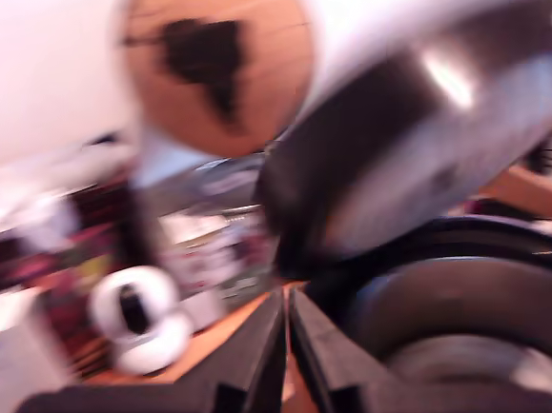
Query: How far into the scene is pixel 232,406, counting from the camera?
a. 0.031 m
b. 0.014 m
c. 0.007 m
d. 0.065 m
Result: d
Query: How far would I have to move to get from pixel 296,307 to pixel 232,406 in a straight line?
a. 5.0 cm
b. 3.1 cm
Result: a
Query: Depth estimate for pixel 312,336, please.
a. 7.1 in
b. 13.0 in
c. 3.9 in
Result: c
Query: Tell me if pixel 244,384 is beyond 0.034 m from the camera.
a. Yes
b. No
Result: a
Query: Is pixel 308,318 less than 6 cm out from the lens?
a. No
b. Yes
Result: a
